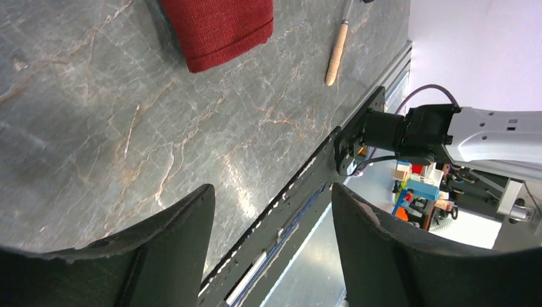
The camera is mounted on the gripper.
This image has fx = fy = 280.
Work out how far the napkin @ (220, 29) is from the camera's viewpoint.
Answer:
6.6 inches from the camera.
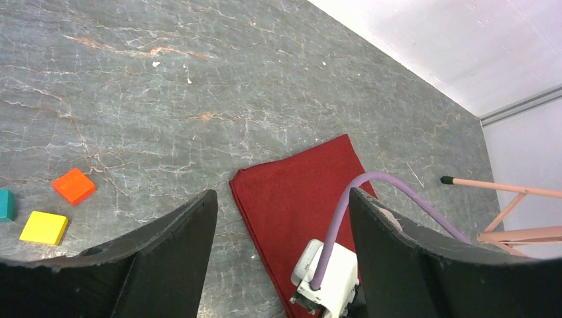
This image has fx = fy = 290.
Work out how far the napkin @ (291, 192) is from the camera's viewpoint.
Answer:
17.1 inches from the camera.
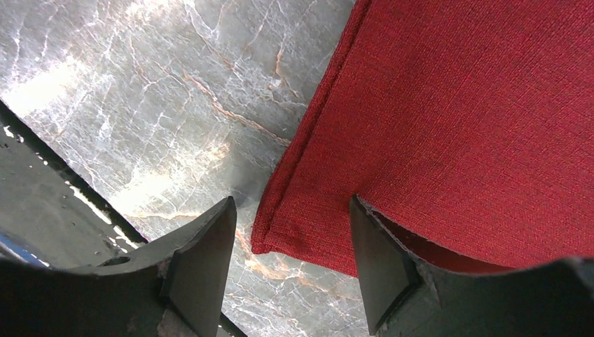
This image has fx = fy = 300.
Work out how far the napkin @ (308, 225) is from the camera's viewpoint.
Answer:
6.1 inches from the camera.
